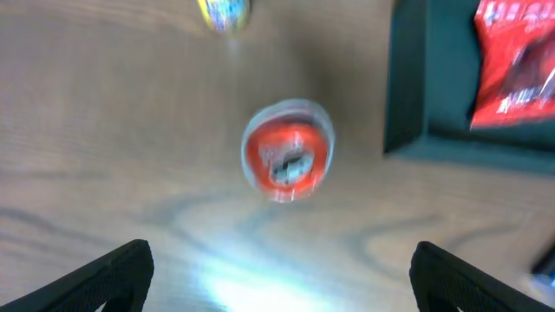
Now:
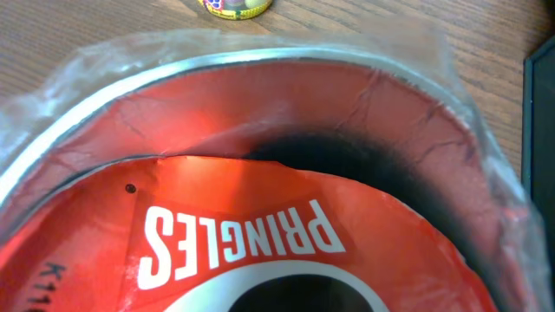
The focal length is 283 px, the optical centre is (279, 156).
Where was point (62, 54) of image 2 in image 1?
[153, 76]
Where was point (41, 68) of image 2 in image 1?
[148, 87]
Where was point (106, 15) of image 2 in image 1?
[162, 46]
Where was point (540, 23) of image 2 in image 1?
out of view
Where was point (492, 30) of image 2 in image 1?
out of view
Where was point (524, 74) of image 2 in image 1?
[389, 20]
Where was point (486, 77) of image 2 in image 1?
[369, 27]
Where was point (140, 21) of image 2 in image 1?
[181, 45]
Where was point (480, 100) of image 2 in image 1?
[367, 42]
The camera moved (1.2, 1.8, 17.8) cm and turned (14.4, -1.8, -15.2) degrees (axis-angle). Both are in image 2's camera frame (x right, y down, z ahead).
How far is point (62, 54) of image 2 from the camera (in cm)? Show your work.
In image 1: (153, 76)
Lens distortion: small
Without the rotation = (153, 76) rotated by (-14.4, 1.8, 15.2) degrees = (184, 122)
Shift in x = 184 - 62 = 122 px
Pixels from centre = 184 - 279 = -95 px
Depth = (focal length · move right - pixels from centre · move ahead) / shift = (283 · 1.2 - (-95) · 17.8) / 122 = (339.6 - (-1691)) / 122 = 2030.6 / 122 = 16.6 cm
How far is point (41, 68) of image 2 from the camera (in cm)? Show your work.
In image 1: (148, 87)
Lens distortion: small
Without the rotation = (148, 87) rotated by (-14.4, 1.8, 15.2) degrees = (176, 130)
Shift in x = 176 - 41 = 135 px
Pixels from centre = 176 - 279 = -103 px
Depth = (focal length · move right - pixels from centre · move ahead) / shift = (283 · 1.2 - (-103) · 17.8) / 135 = (339.6 - (-1833.4)) / 135 = 2173 / 135 = 16.1 cm
